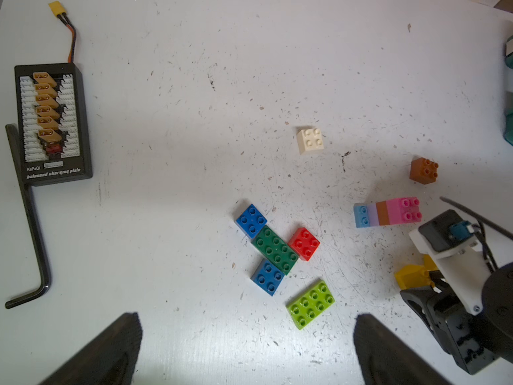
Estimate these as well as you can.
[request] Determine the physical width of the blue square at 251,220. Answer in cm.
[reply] Maybe 3.2 centimetres.
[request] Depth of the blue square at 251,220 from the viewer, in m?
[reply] Its depth is about 0.297 metres.
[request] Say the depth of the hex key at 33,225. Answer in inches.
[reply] Somewhere near 10.3 inches.
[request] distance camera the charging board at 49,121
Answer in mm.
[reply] Roughly 269 millimetres.
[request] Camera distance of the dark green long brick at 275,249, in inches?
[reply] Estimated at 12.0 inches.
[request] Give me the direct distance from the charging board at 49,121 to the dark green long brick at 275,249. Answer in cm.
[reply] They're about 31.9 centimetres apart.
